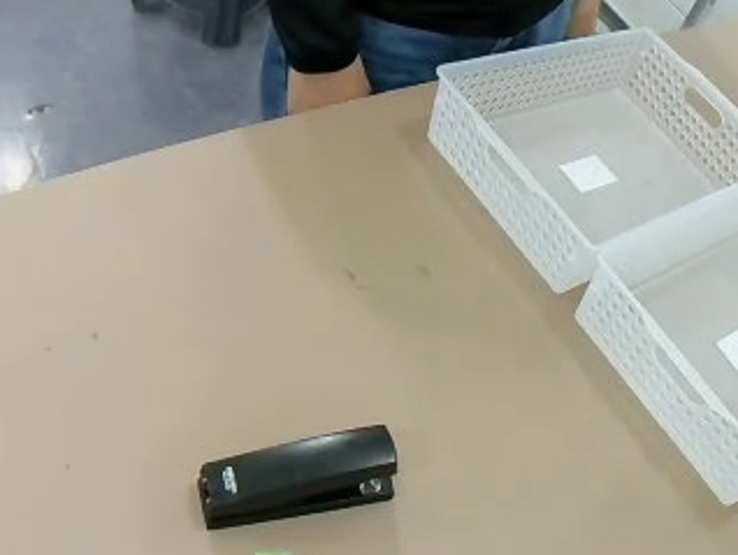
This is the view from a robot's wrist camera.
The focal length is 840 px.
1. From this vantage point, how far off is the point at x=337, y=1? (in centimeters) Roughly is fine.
From the viewpoint of this photo, the point at x=337, y=1 is 72 cm away.
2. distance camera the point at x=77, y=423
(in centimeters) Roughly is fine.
The camera is separated from the point at x=77, y=423 by 50 cm.
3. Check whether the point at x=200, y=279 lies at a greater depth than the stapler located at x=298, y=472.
yes
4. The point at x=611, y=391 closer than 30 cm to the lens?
no
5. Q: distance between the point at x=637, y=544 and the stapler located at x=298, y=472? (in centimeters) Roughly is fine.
Taking depth into account, the point at x=637, y=544 and the stapler located at x=298, y=472 are 25 cm apart.
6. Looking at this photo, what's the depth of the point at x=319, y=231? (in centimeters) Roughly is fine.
The point at x=319, y=231 appears at a camera distance of 64 cm.
